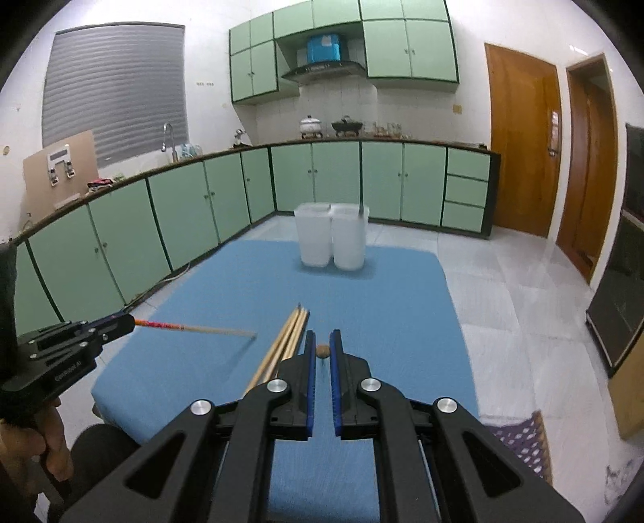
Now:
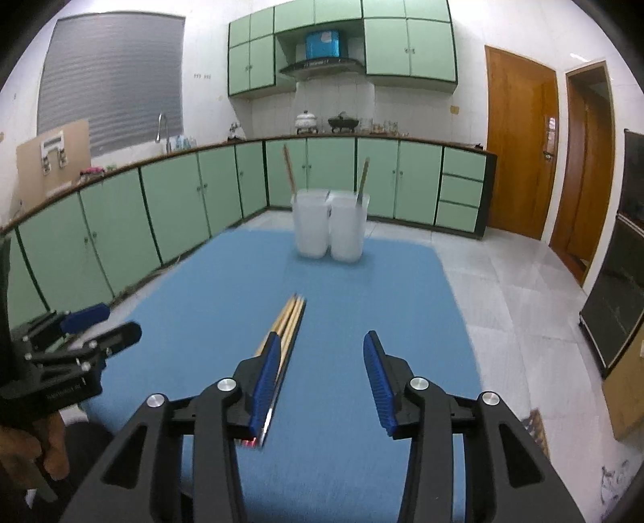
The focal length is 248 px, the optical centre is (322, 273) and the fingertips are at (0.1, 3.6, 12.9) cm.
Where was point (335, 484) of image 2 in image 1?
[332, 479]
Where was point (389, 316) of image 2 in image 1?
[391, 322]
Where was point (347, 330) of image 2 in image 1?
[350, 338]
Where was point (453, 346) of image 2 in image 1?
[447, 353]
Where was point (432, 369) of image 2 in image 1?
[427, 374]
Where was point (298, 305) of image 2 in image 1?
[302, 316]
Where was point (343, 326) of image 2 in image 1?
[345, 334]
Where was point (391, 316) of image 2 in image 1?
[393, 321]
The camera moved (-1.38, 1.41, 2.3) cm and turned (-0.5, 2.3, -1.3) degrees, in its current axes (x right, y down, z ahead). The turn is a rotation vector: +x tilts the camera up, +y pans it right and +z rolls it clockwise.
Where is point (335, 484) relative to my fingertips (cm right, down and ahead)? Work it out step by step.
In image 1: (332, 479)
Lens distortion: too large to triangulate
Estimated depth ≈ 16.3 cm
Right of the camera ≈ 1.2 cm
Down from the camera ≈ 19.1 cm
From the fingertips = (right, down, depth) - fingertips = (1.2, 19.1, 16.3) - (0.1, 3.6, 12.9) = (1.1, 15.5, 3.4) cm
Between the fingers? no
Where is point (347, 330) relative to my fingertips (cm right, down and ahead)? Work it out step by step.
In image 1: (350, 338)
Lens distortion: too large to triangulate
Estimated depth ≈ 34.2 cm
Right of the camera ≈ 3.5 cm
Down from the camera ≈ 8.1 cm
From the fingertips = (right, down, depth) - fingertips = (3.5, 8.1, 34.2) - (0.1, 3.6, 12.9) = (3.4, 4.5, 21.3) cm
Between the fingers? no
